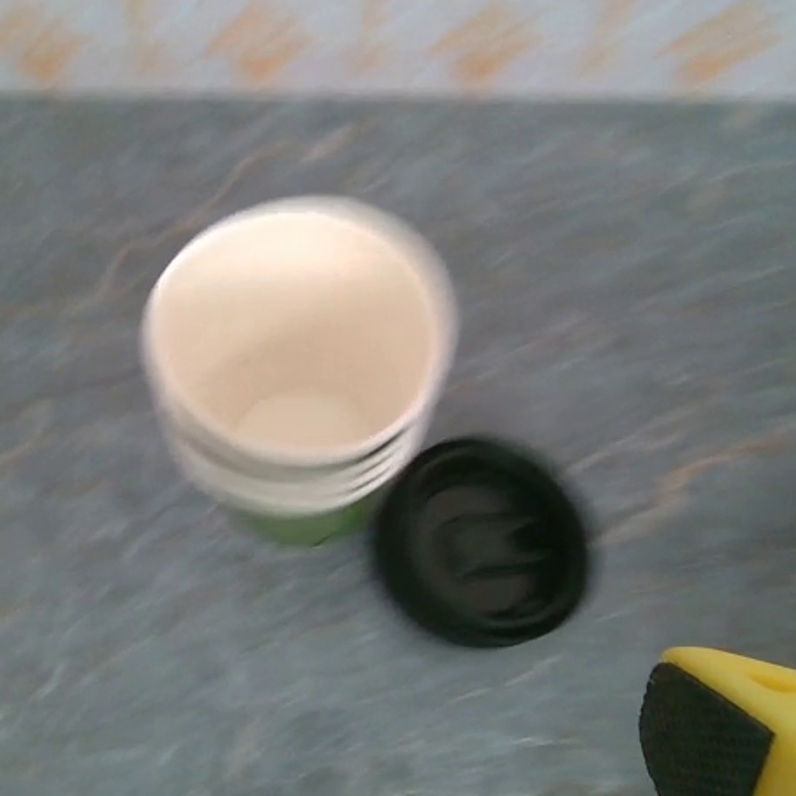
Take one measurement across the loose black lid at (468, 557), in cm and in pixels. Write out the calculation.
Real size ≈ 8.9 cm
Edges: (404, 612), (556, 482)
Size in the image = √((556 − 404)² + (612 − 482)²) = 200 px
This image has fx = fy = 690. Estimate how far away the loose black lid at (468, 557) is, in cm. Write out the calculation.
Depth = focal length × real size / size in the image = 690 × 8.9 / 200 = 30.7 cm
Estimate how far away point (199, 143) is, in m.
0.449
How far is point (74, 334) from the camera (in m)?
0.390
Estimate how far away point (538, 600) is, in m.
0.293
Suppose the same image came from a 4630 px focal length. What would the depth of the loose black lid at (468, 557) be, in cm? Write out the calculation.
Depth = focal length × real size / size in the image = 4630 × 8.9 / 200 = 206.0 cm
